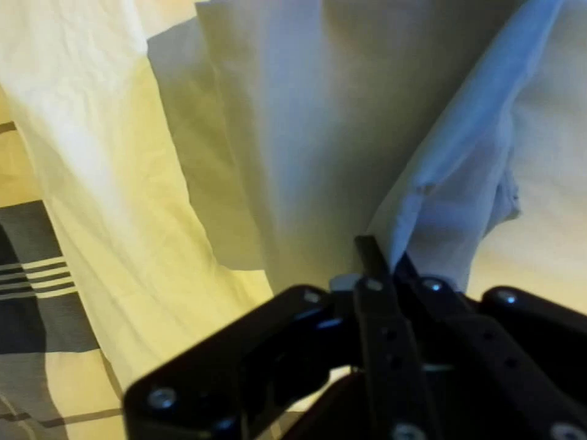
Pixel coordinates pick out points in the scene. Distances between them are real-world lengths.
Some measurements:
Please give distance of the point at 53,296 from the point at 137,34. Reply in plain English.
~0.29 metres
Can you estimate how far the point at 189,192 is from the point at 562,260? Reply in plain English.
About 0.24 metres.
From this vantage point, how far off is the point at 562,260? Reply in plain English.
Approximately 0.26 metres.
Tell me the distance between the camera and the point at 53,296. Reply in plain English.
Looks like 0.46 metres.
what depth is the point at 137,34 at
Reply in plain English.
Looks like 0.32 metres.
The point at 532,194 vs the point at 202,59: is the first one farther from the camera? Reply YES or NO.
NO
